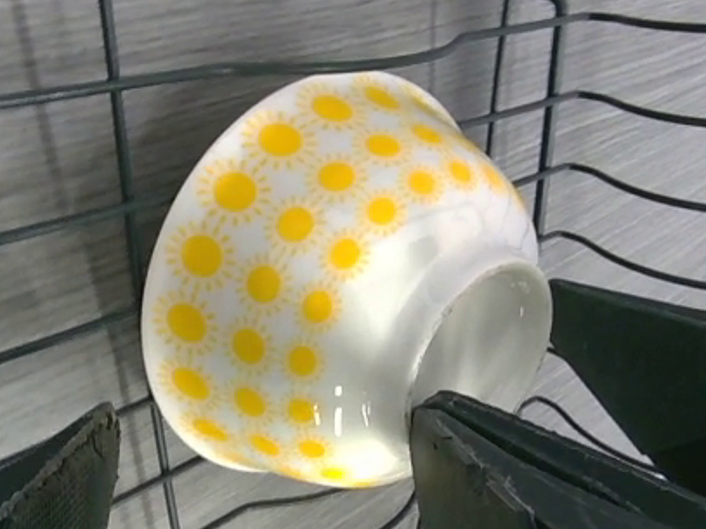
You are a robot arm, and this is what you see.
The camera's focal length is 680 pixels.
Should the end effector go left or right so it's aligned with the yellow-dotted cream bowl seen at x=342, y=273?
Right
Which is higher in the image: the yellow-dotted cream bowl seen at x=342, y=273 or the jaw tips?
The yellow-dotted cream bowl seen at x=342, y=273
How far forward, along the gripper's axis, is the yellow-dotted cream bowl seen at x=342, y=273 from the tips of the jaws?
Roughly 1.9 centimetres
